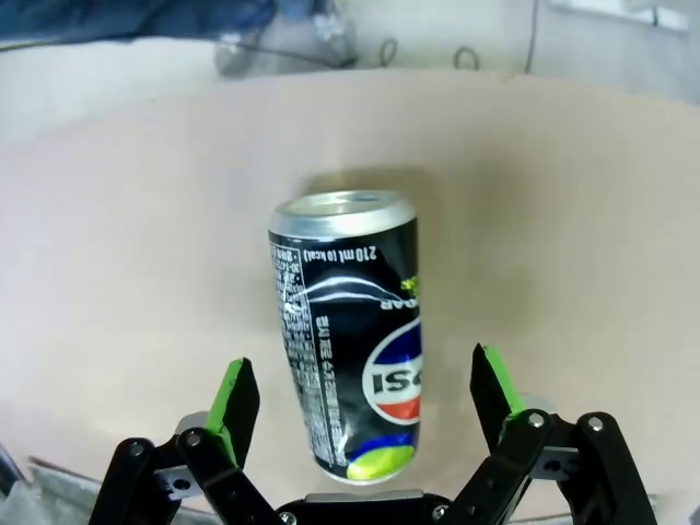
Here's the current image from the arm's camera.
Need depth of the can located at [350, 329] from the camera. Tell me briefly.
Approximately 129 mm.
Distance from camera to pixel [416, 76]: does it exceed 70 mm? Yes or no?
Yes.
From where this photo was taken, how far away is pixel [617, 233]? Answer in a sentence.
I'd say 150 mm.
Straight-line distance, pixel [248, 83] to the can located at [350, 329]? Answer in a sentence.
The distance is about 105 mm.
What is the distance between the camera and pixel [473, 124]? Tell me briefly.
142 mm.
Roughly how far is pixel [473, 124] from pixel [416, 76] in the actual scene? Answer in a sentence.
The distance is about 29 mm.
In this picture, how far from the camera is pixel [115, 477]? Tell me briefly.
Looks like 78 mm.
